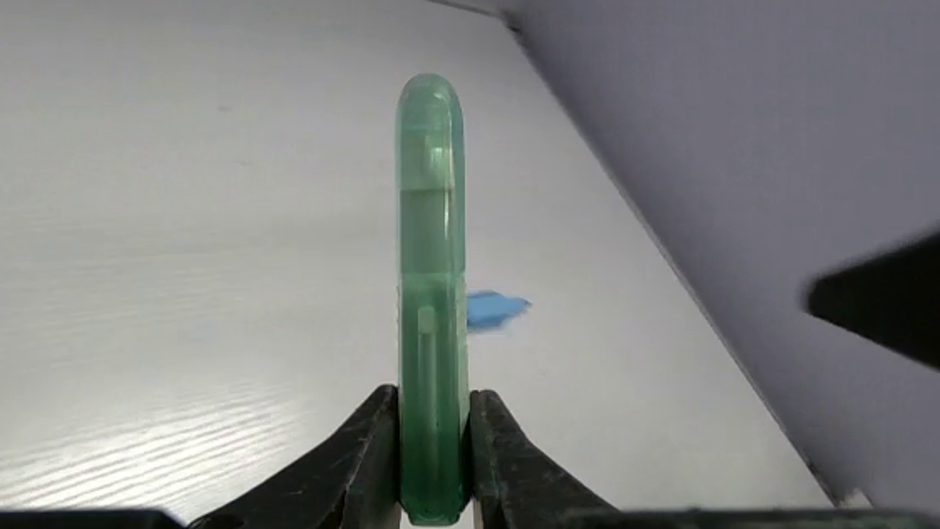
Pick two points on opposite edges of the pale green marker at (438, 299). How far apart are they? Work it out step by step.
Actual size ≈ 1.2 cm
Edges: (400, 300), (465, 299)
Apparent size = √((465 - 400)² + (300 - 299)²) = 65 px
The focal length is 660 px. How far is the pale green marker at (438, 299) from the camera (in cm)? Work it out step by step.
Distance = focal length × actual size / apparent size = 660 × 1.2 / 65 = 12.2 cm
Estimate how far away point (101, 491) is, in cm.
29.3
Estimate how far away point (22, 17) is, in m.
0.410
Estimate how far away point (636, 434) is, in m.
0.541
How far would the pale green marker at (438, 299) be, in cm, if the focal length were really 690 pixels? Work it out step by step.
Distance = focal length × actual size / apparent size = 690 × 1.2 / 65 = 12.7 cm
